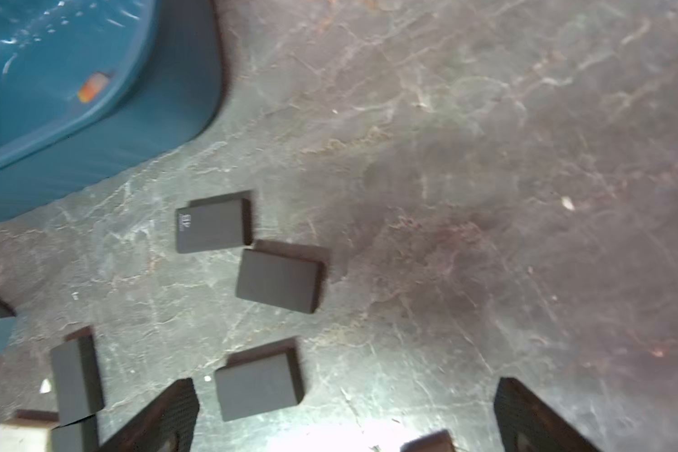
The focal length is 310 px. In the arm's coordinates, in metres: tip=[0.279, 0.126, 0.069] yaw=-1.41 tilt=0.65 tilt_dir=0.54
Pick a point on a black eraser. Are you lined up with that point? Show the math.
Black eraser: pixel (279, 281)
Spot straight below the gripper: (379, 351)
Error right in the image ≈ -0.050 m
Error up in the image ≈ 0.032 m
Image right, in the arm's axes = (cos(yaw), sin(yaw)) = (cos(-1.41), sin(-1.41)) = (0.160, -0.987)
Image up, in the arm's axes = (-sin(yaw), cos(yaw)) = (0.987, 0.160)
Move = error right * image right + error up * image up = -0.050 * (0.160, -0.987) + 0.032 * (0.987, 0.160) = (0.024, 0.054) m
Goal = tip + move = (0.279, 0.126) + (0.024, 0.054) = (0.303, 0.180) m
Length of the move = sqrt(0.024^2 + 0.054^2) = 0.059 m
Lined up (within 0.02 m)? 0.059 >= 0.02, so no
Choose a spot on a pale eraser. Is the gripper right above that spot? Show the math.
Pale eraser: pixel (22, 441)
Spot straight below the gripper: (379, 351)
Error right in the image ≈ -0.223 m
Error up in the image ≈ -0.063 m
Image right, in the arm's axes = (cos(yaw), sin(yaw)) = (cos(-1.41), sin(-1.41)) = (0.160, -0.987)
Image up, in the arm's axes = (-sin(yaw), cos(yaw)) = (0.987, 0.160)
Move = error right * image right + error up * image up = -0.223 * (0.160, -0.987) + (-0.063) * (0.987, 0.160) = (-0.098, 0.210) m
Goal = tip + move = (0.279, 0.126) + (-0.098, 0.210) = (0.181, 0.336) m
Length of the move = sqrt((-0.098)^2 + 0.210^2) = 0.232 m
Lined up (within 0.02 m)? 0.232 >= 0.02, so no
